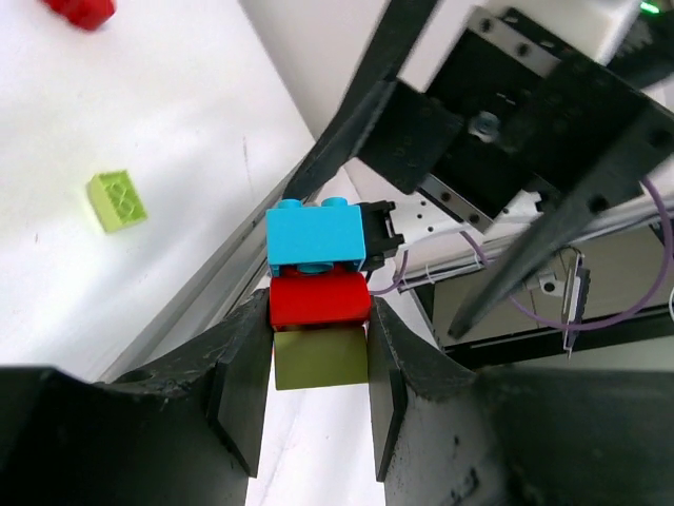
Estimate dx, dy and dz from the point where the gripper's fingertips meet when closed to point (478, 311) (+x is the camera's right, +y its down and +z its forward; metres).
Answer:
(0.063, 0.005, 0.017)

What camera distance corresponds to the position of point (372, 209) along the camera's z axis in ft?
1.761

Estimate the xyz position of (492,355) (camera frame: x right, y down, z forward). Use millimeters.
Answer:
(1364, 867, 3616)

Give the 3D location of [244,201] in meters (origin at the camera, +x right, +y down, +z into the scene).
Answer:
(-0.121, -0.072, 0.545)

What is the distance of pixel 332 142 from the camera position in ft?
0.585

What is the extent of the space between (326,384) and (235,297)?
1.196 feet

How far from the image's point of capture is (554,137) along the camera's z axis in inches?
7.46

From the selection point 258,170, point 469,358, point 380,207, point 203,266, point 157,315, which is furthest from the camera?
point 469,358

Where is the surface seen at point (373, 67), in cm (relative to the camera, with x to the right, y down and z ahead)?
(1.6, -8.4, 18.2)

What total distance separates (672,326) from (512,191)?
12.345 ft

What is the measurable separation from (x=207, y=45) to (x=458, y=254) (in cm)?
61.0

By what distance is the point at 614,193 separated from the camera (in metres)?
0.169

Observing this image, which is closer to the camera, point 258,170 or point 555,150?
point 555,150

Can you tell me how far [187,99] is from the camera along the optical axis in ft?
1.649

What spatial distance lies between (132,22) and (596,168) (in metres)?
0.497

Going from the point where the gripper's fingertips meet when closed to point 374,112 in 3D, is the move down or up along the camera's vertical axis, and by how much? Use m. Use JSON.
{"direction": "up", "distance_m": 0.085}

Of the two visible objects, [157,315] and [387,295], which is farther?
[387,295]

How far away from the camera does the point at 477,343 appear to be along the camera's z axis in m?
3.649

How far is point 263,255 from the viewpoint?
0.557m

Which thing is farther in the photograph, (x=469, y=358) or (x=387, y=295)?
(x=469, y=358)

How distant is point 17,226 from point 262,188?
0.327 metres

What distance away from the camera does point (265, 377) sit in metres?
0.131

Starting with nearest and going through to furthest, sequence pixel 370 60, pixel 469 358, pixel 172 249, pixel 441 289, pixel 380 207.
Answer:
1. pixel 370 60
2. pixel 172 249
3. pixel 380 207
4. pixel 469 358
5. pixel 441 289

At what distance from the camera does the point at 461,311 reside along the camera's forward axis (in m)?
0.176

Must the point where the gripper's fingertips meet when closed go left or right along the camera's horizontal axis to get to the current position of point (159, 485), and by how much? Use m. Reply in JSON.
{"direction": "left", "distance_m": 0.021}

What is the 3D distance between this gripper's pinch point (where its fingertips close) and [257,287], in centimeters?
38.3

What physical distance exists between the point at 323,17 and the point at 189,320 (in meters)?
0.573
